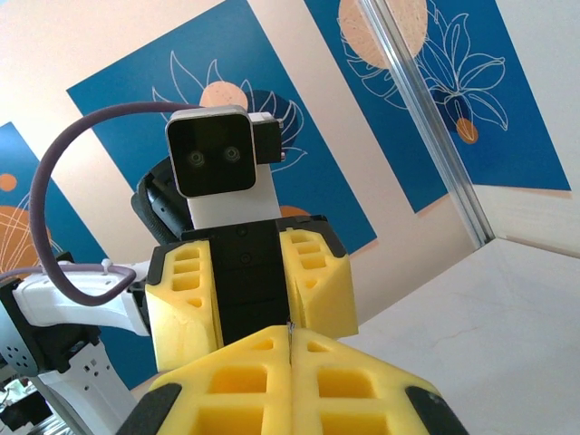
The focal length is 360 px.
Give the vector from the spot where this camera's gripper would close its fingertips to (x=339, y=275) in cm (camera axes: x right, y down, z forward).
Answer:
(1.8, -1.2, 4.3)

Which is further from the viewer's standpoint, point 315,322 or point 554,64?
point 554,64

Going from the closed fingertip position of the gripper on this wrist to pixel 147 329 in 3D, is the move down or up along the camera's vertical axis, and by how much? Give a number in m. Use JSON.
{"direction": "down", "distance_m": 0.066}

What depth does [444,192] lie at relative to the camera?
2.822 ft

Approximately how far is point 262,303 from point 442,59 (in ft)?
2.26

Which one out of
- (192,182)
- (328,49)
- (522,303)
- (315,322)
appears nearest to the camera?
(315,322)

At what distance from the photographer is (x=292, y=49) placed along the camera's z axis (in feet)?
2.52

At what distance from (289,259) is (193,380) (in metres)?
0.09

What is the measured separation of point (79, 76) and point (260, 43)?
14.81 inches

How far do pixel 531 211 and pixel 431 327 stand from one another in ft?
1.00

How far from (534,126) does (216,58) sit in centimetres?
61.1

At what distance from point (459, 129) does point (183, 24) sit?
623 mm

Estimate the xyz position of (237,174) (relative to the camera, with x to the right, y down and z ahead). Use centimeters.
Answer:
(-2.7, -2.3, 19.0)

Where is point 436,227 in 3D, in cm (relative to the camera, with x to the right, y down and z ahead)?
(36.2, 2.5, 86.8)

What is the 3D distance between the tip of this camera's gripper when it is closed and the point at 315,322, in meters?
0.03

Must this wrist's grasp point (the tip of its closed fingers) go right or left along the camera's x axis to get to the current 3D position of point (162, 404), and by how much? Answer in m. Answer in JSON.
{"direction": "left", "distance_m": 0.022}

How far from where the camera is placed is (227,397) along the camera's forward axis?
0.06 metres

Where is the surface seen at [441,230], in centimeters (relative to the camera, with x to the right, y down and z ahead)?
(37.7, 3.2, 87.1)

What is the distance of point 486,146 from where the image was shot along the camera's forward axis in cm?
71.5

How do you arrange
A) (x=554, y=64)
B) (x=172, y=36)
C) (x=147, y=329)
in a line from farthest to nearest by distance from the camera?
(x=172, y=36)
(x=554, y=64)
(x=147, y=329)

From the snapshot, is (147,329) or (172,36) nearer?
(147,329)

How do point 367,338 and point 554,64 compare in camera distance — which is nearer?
point 554,64

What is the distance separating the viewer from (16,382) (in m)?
1.09

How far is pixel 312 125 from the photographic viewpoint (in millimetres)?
795

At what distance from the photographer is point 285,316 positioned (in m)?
0.19

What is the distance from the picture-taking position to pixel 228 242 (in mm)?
188

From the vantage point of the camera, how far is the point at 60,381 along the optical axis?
418mm
